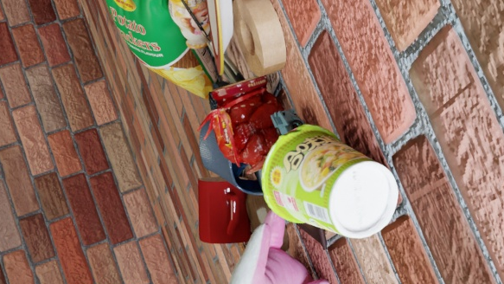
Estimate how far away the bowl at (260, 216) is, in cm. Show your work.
Opposite edges: (248, 195), (287, 251)
True span ≈ 10.3 cm
Span in the image = sqrt((287 - 248)^2 + (251 - 195)^2) = 68 px
Focal length ≈ 790 px
Distance = focal length * true span / span in the image = 790 * 10.3 / 68 = 119.7 cm
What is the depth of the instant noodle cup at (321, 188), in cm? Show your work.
Opposite edges: (268, 152), (387, 225)
True span ≈ 12.9 cm
Span in the image = sqrt((387 - 268)^2 + (225 - 152)^2) = 140 px
Distance = focal length * true span / span in the image = 790 * 12.9 / 140 = 72.8 cm
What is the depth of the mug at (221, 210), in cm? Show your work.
Opposite edges: (222, 179), (222, 243)
True span ≈ 10.0 cm
Span in the image = 243 - 179 = 64 px
Distance = focal length * true span / span in the image = 790 * 10.0 / 64 = 123.4 cm
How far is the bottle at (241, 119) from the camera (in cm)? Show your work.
Opposite edges: (250, 79), (250, 173)
True span ≈ 11.3 cm
Span in the image = 173 - 79 = 94 px
Distance = focal length * true span / span in the image = 790 * 11.3 / 94 = 95.0 cm
